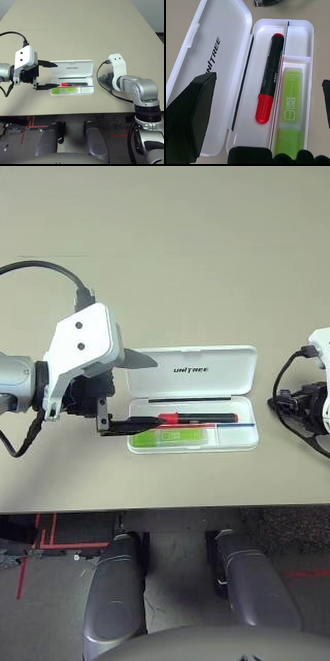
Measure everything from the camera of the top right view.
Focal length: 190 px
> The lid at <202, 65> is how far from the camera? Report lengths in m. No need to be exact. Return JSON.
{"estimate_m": 0.20}
